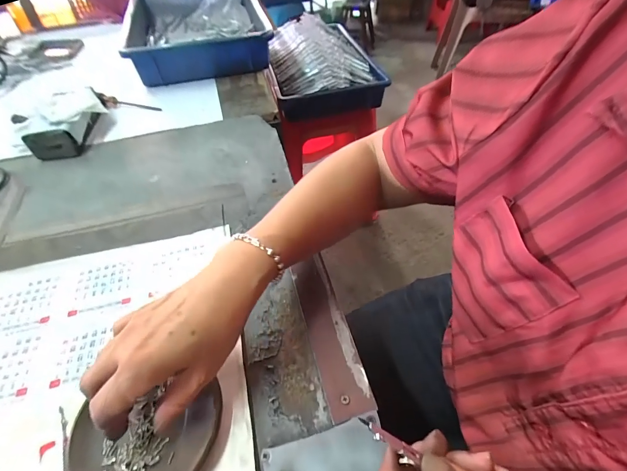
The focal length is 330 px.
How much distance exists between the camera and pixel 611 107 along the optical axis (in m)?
0.17

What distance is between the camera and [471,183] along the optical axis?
9.57 inches

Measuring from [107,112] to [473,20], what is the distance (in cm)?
189.7

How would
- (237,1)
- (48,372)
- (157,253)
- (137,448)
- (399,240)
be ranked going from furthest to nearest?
(399,240), (237,1), (157,253), (48,372), (137,448)

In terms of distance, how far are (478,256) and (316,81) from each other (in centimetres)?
69.2

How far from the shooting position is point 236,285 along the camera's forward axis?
23.7 centimetres

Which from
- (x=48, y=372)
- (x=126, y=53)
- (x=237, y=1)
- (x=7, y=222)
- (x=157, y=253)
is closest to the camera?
(x=48, y=372)

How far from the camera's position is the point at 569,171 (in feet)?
0.66

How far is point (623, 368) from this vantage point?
0.18 m

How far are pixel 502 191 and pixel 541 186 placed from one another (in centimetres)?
2.3

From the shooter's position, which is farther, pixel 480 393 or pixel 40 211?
pixel 40 211

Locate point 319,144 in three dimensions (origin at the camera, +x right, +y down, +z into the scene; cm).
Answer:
(2.3, -36.5, 132.3)

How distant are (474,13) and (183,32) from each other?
154.3cm

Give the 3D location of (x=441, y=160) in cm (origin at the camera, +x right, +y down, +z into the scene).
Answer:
(10.2, -6.0, 26.3)

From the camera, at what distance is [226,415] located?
272 millimetres

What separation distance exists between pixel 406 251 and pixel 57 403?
1075 mm

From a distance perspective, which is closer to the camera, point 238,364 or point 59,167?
point 238,364

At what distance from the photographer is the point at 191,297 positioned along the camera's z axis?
0.23 metres

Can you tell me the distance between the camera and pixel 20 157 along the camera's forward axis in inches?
20.90

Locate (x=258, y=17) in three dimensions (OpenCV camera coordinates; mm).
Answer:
(-133, -527, 799)

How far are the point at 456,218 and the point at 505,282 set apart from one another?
0.196 ft

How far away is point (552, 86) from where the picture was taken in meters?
0.19

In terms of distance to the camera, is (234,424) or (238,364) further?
(238,364)
